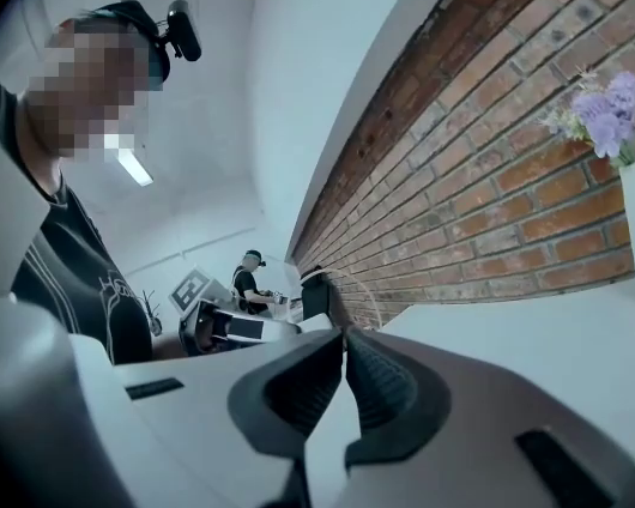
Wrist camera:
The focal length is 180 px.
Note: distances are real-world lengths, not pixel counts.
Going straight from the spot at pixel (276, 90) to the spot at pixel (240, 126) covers 61.6 inches.
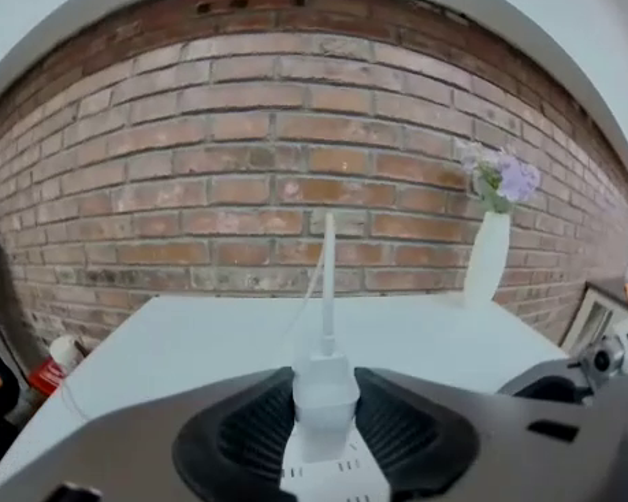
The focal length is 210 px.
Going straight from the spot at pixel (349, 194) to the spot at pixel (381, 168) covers 3.2 inches.
